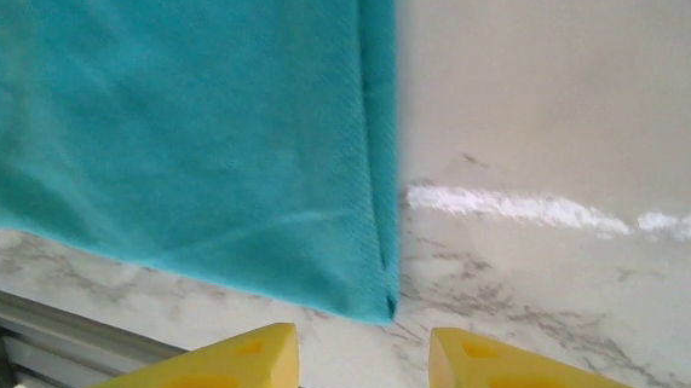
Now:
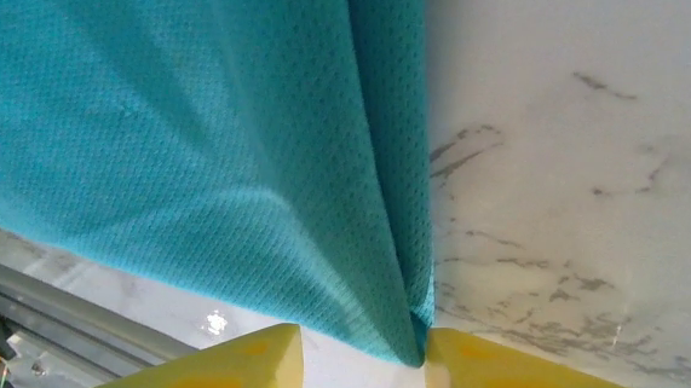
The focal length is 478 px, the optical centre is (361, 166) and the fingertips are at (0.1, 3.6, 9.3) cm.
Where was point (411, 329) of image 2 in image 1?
[385, 300]
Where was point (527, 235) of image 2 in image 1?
[447, 239]
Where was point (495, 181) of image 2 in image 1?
[431, 210]
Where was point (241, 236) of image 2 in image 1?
[287, 247]
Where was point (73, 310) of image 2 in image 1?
[98, 346]
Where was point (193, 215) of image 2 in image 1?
[257, 234]
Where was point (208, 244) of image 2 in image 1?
[264, 254]
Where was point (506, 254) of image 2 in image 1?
[437, 251]
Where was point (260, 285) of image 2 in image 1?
[295, 280]
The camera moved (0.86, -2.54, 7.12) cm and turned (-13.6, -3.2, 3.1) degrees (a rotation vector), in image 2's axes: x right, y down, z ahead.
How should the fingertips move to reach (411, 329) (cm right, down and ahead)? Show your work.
Match in image 1: (385, 300)
Lens distortion: small
With the camera's turn undone = (385, 300) rotated by (13.6, 3.2, -3.1) degrees = (415, 181)
Disparity in y = 181 - 329 = -148 px
Pixels from centre = 181 - 166 = 15 px
Depth = (focal length * move down - pixels from centre * move ahead) / disparity = (478 * (-2.54) - 15 * 7.12) / (-148) = (-1214.12 - 106.8) / (-148) = -1320.92 / (-148) = 8.9 cm
Right of the camera = (x - centre x) * depth / focal length = (411 - 361) * 8.9 / 478 = 0.9 cm
Down from the camera = (y - centre y) * depth / focal length = (329 - 166) * 8.9 / 478 = 3.0 cm
From the fingertips = (right, down, depth) - fingertips = (0.9, 3.0, 8.9) - (0.1, 3.6, 9.3) = (0.8, -0.6, -0.4) cm
If I closed now, would that point be between the fingertips? yes
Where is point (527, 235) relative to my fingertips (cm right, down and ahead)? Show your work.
Match in image 1: (447, 239)
Lens distortion: small
With the camera's turn undone = (447, 239) rotated by (13.6, 3.2, -3.1) degrees = (475, 120)
Disparity in y = 120 - 235 = -115 px
Pixels from centre = 120 - 166 = -46 px
Depth = (focal length * move down - pixels from centre * move ahead) / disparity = (478 * (-2.54) - (-46) * 7.12) / (-115) = (-1214.12 - (-327.52)) / (-115) = -886.6 / (-115) = 7.7 cm
Right of the camera = (x - centre x) * depth / focal length = (527 - 361) * 7.7 / 478 = 2.7 cm
Down from the camera = (y - centre y) * depth / focal length = (235 - 166) * 7.7 / 478 = 1.1 cm
From the fingertips = (right, down, depth) - fingertips = (2.7, 1.1, 7.7) - (0.1, 3.6, 9.3) = (2.6, -2.5, -1.6) cm
If I closed now, would that point be between the fingertips? no
